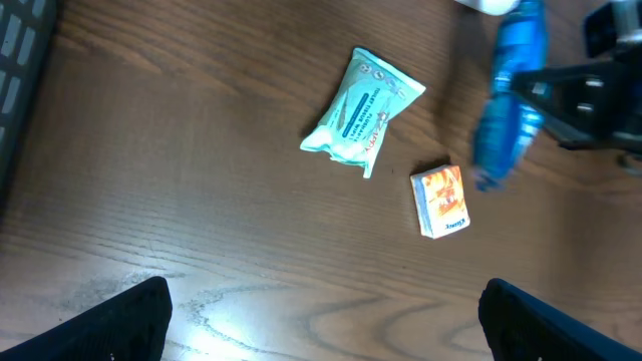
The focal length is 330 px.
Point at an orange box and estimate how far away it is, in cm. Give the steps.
Location: (437, 186)
Endpoints: (434, 170), (447, 233)
Size in pixels = √((447 − 434)² + (233 − 170)²) = 64 px
Actual size ≈ 7.4 cm
Depth = focal length × actual size / size in pixels = 330 × 7.4 / 64 = 38.2 cm
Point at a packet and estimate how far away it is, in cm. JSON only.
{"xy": [379, 90], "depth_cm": 32.6}
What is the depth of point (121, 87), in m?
0.290
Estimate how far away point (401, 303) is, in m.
0.389
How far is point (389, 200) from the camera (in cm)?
37.8
